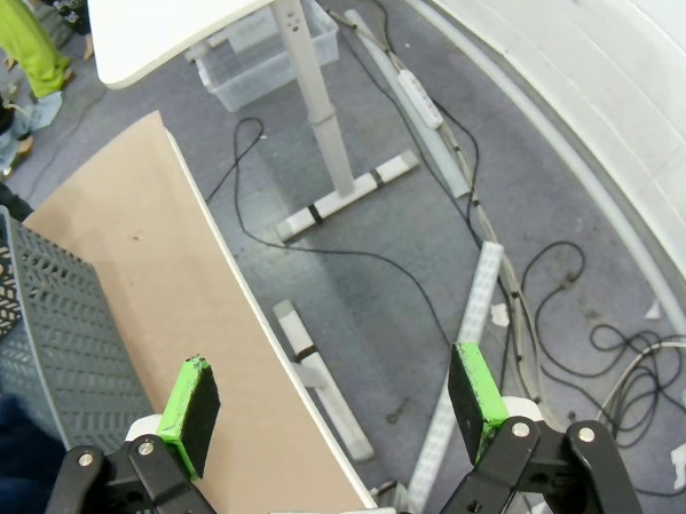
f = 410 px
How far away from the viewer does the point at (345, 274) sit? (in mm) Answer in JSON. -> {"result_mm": 1265}
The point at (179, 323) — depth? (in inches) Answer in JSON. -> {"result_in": 13.3}
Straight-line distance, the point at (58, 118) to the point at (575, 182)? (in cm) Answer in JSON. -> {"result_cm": 236.4}
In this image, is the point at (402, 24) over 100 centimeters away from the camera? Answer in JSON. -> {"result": true}
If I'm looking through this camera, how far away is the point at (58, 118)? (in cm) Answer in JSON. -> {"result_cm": 174.8}
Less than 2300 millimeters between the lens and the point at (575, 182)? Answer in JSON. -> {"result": true}
